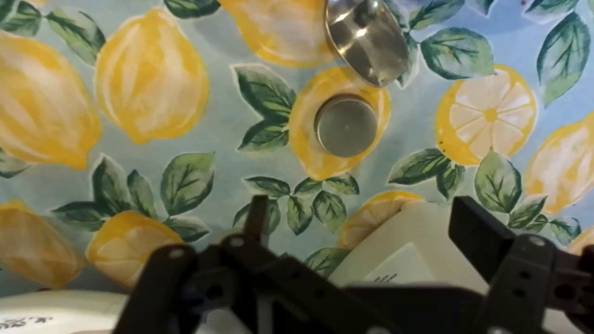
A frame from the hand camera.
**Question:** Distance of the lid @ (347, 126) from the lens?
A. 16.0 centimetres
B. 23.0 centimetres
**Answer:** B. 23.0 centimetres

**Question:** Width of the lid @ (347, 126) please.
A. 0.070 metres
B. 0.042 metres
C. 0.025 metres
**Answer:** B. 0.042 metres

